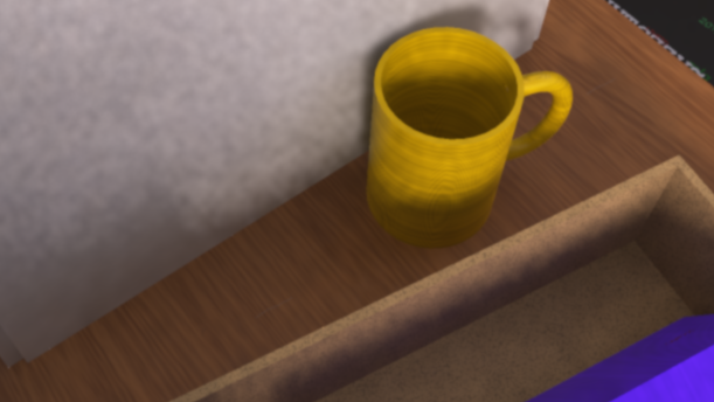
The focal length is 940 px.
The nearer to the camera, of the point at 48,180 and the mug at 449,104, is the point at 48,180.
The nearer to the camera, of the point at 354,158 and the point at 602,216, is the point at 602,216.
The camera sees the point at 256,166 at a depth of 46 cm.
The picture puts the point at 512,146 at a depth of 50 cm.
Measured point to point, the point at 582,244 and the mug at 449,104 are 10 cm apart.
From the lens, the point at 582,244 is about 46 cm away.
